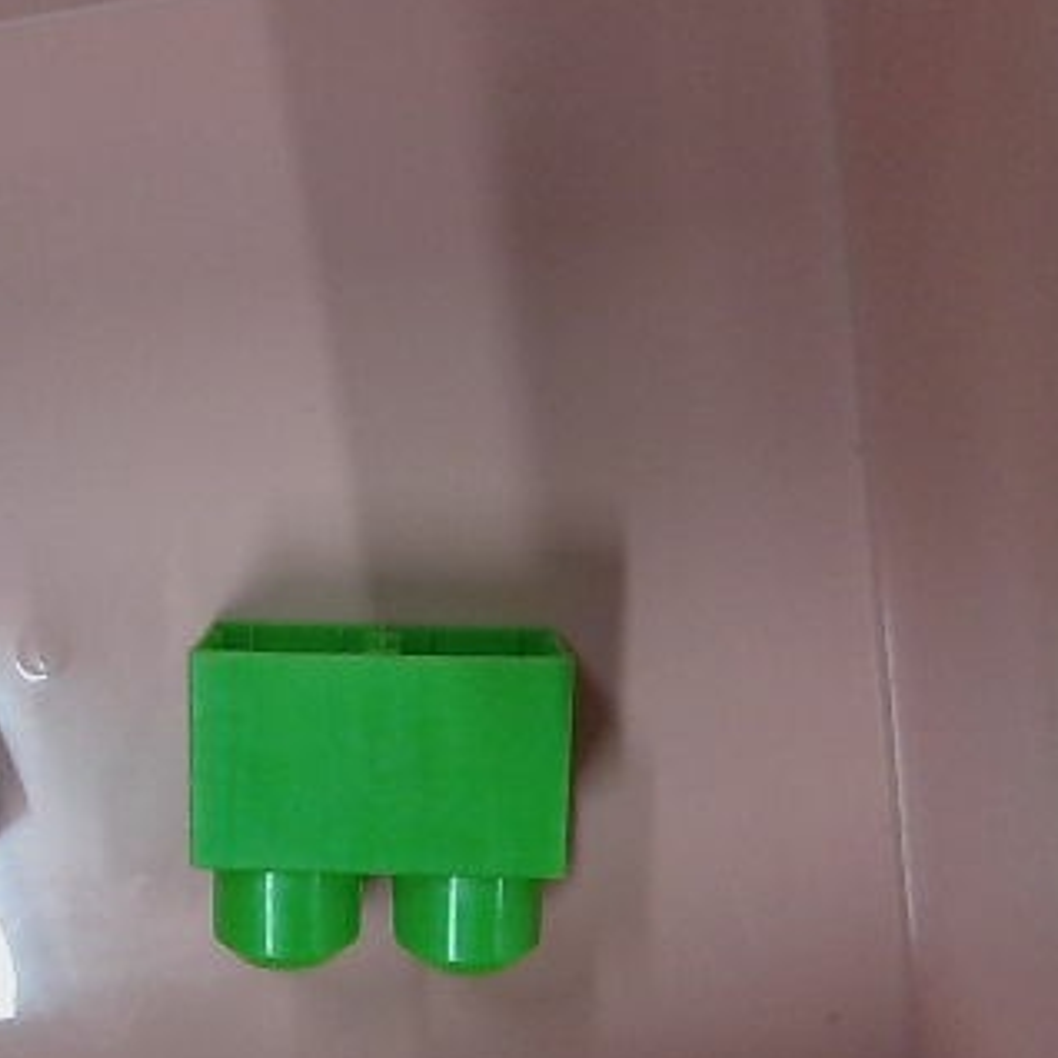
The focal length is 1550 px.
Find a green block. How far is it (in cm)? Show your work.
Location: (360, 753)
Endpoints: (191, 793), (567, 802)
Size in pixels = √((567 - 191)² + (802 - 793)²) = 376 px
Actual size ≈ 6.2 cm
Distance = focal length × actual size / size in pixels = 1550 × 6.2 / 376 = 25.6 cm
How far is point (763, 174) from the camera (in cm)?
26.6
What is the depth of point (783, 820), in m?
0.287
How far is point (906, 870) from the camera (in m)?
0.288
